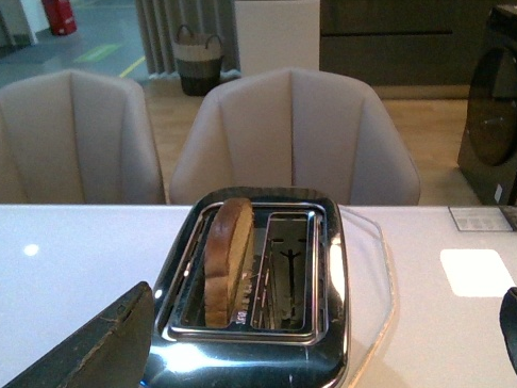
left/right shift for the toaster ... Left 3.4 centimeters
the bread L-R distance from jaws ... Left 5.4 centimeters
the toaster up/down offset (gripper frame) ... Down 15.4 centimeters
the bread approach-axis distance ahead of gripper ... 17.5 centimeters
